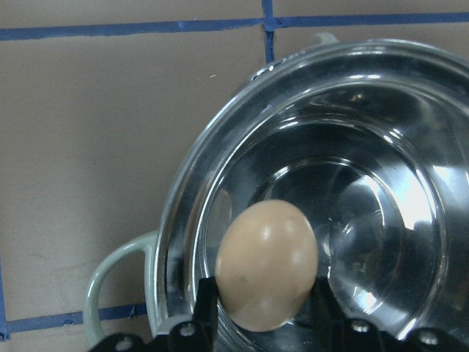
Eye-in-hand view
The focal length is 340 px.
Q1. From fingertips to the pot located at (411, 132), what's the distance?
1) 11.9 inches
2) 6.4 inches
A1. 2

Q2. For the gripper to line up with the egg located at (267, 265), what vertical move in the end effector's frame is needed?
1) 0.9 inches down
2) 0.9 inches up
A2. 2

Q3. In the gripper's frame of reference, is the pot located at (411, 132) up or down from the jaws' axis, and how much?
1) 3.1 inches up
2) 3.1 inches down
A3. 1

